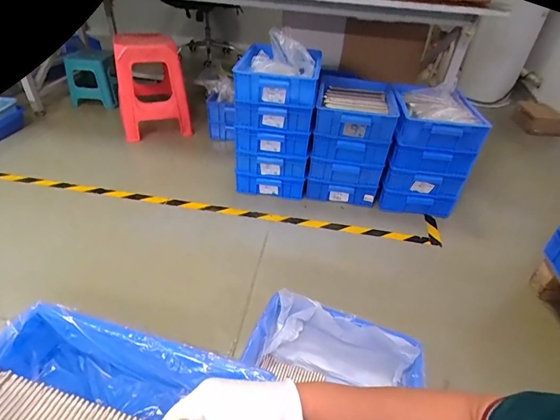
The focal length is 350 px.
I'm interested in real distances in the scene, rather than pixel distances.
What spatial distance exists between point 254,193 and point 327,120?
433 mm

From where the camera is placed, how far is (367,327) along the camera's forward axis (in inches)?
35.05

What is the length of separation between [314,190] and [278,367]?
739 millimetres

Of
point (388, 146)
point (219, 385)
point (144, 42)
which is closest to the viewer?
point (219, 385)

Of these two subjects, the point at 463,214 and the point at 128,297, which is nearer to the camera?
the point at 128,297

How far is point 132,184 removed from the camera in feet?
5.074

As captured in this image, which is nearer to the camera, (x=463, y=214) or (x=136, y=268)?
(x=136, y=268)

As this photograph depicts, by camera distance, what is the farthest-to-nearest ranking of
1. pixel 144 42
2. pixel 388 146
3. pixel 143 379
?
pixel 144 42
pixel 388 146
pixel 143 379

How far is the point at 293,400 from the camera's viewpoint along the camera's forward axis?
0.304 m

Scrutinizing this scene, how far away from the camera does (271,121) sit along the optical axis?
125.0 centimetres

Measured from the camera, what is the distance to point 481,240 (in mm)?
1321

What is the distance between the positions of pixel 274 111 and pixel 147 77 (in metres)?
1.127

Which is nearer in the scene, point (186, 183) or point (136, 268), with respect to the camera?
point (136, 268)

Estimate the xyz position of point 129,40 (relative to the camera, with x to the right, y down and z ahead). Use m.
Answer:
(-0.673, -0.761, 1.570)

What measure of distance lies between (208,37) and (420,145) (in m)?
1.987

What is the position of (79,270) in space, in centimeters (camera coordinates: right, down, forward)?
(-69.1, 21.0, 120.7)

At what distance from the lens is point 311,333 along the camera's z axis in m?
0.944

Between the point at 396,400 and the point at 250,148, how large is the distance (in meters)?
1.097

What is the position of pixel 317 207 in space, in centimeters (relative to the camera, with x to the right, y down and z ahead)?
(15.5, -1.0, 144.9)

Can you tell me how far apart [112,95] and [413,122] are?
5.217ft

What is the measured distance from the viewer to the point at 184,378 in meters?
0.512

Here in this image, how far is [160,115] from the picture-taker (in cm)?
169.4

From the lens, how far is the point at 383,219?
1.420 meters
